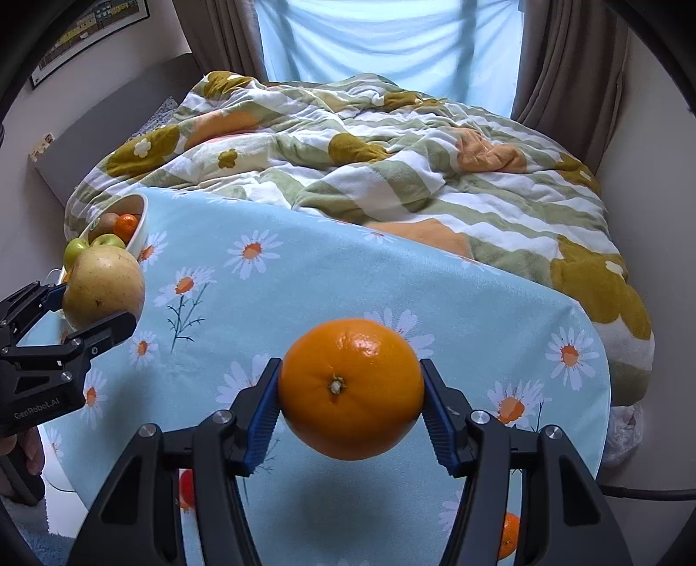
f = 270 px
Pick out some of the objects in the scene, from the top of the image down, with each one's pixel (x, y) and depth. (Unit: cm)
- patterned duvet: [362, 149]; 54.2 cm
- white bowl: [134, 203]; 26.9 cm

